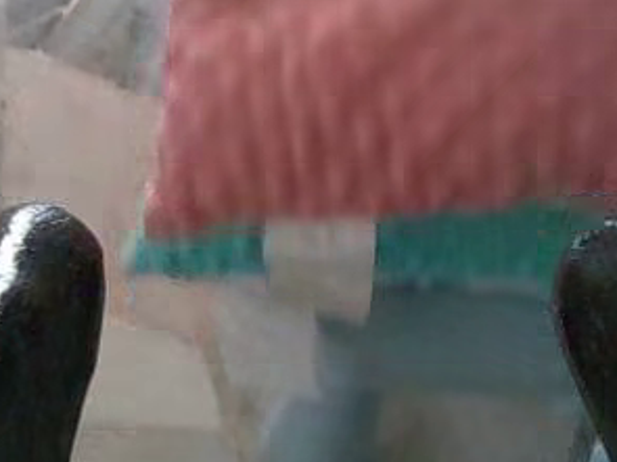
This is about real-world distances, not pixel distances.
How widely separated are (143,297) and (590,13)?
0.516 m

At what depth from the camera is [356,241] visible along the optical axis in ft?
1.143

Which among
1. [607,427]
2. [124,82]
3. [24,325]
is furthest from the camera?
[124,82]

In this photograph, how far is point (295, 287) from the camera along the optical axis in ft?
1.228

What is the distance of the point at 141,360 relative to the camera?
2.353 ft

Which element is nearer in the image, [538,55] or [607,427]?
[607,427]

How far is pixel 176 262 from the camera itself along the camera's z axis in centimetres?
39.2

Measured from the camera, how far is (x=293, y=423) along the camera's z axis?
1.880ft

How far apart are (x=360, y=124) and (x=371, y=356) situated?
154mm

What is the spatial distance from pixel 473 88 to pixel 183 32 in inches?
4.98

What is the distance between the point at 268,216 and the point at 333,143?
41mm

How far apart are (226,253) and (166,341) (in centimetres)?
37.3

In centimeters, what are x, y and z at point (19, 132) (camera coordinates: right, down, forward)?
(-28.4, -9.8, 82.5)

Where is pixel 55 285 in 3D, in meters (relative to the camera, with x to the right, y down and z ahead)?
(-0.025, 0.005, 0.084)

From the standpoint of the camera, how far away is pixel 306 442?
0.576 meters

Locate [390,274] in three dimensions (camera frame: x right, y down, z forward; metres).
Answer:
(0.038, 0.020, 0.399)

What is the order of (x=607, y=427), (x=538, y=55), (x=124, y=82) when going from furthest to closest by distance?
(x=124, y=82), (x=538, y=55), (x=607, y=427)

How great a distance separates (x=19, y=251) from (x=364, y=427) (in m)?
0.523

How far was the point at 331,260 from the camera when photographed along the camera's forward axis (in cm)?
35.5

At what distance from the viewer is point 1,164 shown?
0.807 metres

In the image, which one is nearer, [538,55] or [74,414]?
[74,414]

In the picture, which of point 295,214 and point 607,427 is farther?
point 295,214

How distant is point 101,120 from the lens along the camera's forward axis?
0.834m
